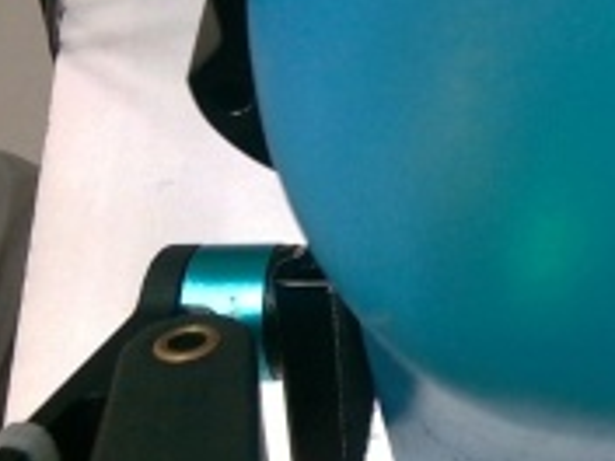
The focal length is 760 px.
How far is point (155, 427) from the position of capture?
0.066 m

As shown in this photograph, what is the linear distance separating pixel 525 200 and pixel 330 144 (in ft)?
0.046

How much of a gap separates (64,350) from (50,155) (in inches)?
4.08

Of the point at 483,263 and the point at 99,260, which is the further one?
the point at 99,260

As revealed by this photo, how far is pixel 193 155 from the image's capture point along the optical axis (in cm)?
40.5

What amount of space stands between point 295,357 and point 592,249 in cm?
4.9

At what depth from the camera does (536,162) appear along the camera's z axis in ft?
0.146

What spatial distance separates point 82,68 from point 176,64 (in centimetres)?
5.0

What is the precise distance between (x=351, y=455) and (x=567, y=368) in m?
0.050

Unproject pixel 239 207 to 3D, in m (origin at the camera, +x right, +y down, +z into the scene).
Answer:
(-0.031, -0.012, 0.390)

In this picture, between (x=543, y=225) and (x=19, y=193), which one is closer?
(x=543, y=225)

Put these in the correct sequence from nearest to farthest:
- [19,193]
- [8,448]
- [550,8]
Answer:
1. [550,8]
2. [8,448]
3. [19,193]

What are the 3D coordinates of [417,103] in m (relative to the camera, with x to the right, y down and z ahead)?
(0.007, -0.008, 0.047)

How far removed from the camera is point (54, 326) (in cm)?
37.8

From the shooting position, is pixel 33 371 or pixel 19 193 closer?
pixel 33 371

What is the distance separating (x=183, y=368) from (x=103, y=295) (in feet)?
1.044

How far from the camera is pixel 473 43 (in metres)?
0.044

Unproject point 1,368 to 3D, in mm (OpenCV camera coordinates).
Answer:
(-148, 67, 428)

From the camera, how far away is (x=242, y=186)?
0.394 m

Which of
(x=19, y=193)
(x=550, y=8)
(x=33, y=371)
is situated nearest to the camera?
(x=550, y=8)

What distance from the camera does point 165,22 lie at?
44.3 cm

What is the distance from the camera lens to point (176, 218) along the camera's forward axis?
0.392 meters

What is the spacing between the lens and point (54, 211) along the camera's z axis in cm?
40.2
